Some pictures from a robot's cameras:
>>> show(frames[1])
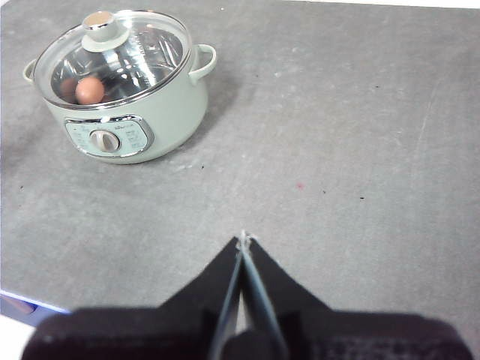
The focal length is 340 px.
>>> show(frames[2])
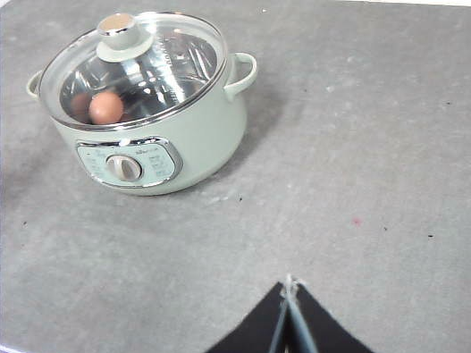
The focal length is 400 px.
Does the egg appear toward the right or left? left
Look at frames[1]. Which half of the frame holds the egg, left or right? left
